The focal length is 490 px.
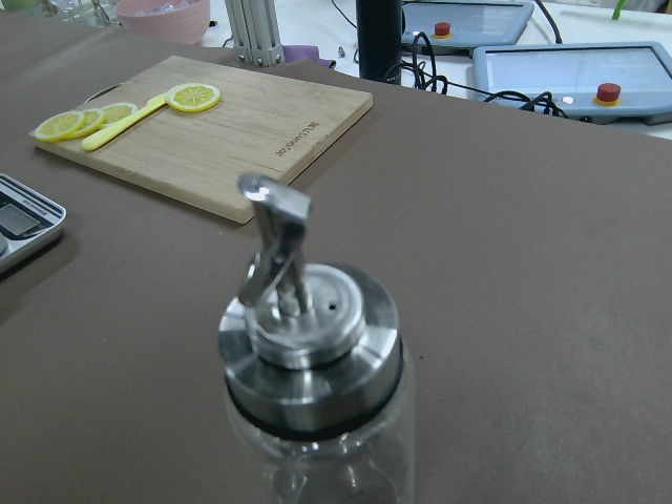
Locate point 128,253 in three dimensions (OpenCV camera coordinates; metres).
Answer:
(-0.178, 0.003, 0.415)

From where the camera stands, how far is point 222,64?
688 millimetres

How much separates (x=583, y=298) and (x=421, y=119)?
280 mm

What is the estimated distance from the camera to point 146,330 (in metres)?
0.351

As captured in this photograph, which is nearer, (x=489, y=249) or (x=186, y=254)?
(x=489, y=249)

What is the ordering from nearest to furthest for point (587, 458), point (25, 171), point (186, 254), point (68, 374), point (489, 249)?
point (587, 458), point (68, 374), point (489, 249), point (186, 254), point (25, 171)

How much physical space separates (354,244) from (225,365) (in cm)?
27.7

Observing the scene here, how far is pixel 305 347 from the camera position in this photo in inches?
4.83

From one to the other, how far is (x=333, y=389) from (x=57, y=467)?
0.244 meters

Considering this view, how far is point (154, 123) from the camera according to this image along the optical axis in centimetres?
55.1

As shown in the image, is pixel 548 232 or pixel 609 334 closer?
pixel 609 334

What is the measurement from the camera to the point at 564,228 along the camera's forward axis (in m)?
0.392

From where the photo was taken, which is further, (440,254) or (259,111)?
(259,111)

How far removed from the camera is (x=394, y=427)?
0.471 ft

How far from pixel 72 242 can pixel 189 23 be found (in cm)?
70.7

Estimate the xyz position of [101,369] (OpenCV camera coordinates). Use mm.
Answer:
(-160, 81, 330)

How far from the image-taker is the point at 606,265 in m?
0.359

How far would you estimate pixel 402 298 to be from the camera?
352mm

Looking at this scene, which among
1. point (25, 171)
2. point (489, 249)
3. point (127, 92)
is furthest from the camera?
point (127, 92)

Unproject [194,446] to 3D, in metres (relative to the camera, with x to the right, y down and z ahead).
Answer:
(-0.083, 0.115, 0.284)

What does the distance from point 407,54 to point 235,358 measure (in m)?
0.819

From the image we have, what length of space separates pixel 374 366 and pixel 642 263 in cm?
31.7

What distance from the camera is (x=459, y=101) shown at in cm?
56.1
